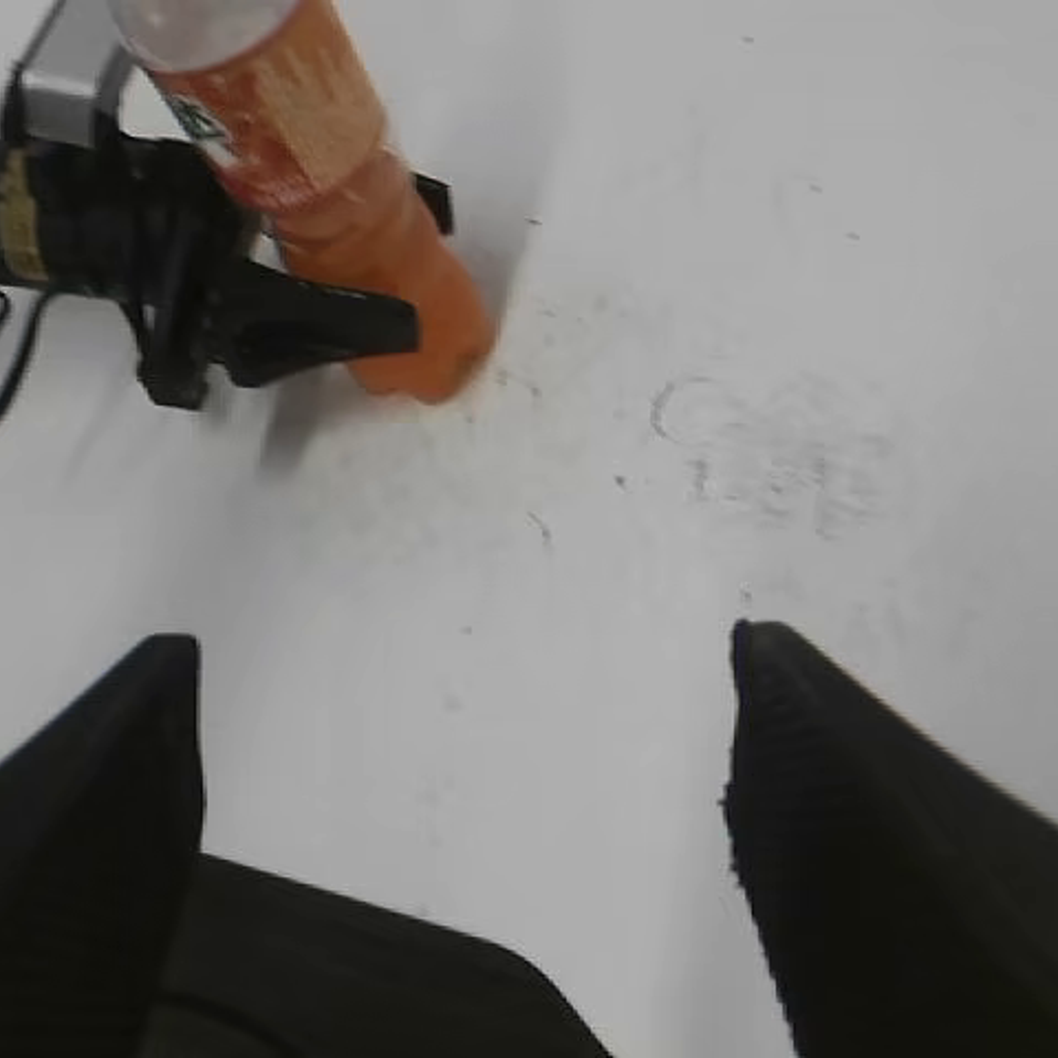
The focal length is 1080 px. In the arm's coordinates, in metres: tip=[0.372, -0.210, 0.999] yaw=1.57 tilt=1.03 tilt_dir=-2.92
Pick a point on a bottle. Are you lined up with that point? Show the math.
Bottle: pixel (263, 78)
Spot straight below the gripper: (736, 983)
Offset right in the picture ≈ -0.078 m
Offset up in the picture ≈ 0.220 m
Picture right, in the arm's axes = (cos(yaw), sin(yaw)) = (cos(1.57), sin(1.57)) = (0.001, 1.000)
Picture up, in the arm's axes = (-sin(yaw), cos(yaw)) = (-1.000, 0.001)
Move = offset right × picture right + offset up × picture up = -0.078 × (0.001, 1.000) + 0.220 × (-1.000, 0.001) = (-0.220, -0.078) m
Goal = tip + move = (0.372, -0.210) + (-0.220, -0.078) = (0.152, -0.288) m
Length of the move = √((-0.220)² + (-0.078)²) = 0.233 m
Lined up (within 0.02 m)? 0.233 ≥ 0.02, so no
